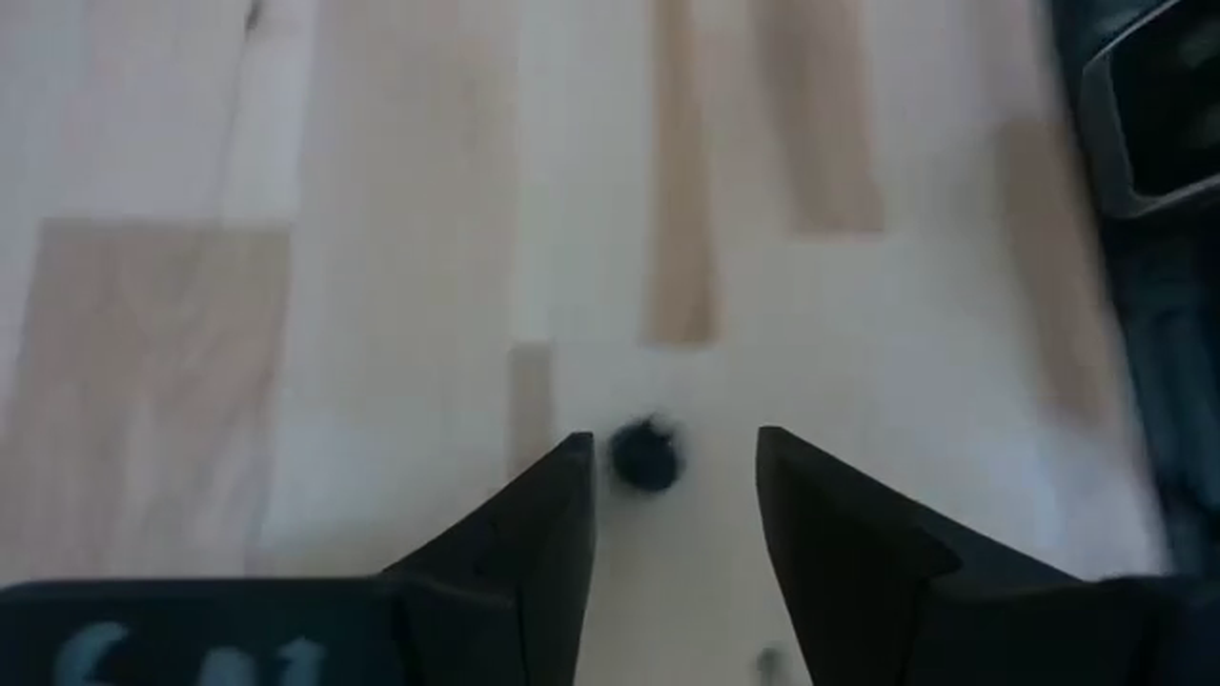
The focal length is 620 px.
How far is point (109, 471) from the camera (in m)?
0.111
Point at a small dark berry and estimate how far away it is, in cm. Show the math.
Position in the image: (647, 458)
Endpoints: (638, 420), (651, 491)
Size in pixels = sqrt((651 - 638)^2 + (491 - 420)^2) = 72 px
Real size: about 1.4 cm
Distance from the camera = focal length * real size / size in pixels = 620 * 1.4 / 72 = 12.1 cm
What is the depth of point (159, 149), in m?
0.126
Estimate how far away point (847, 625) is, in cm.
7.3
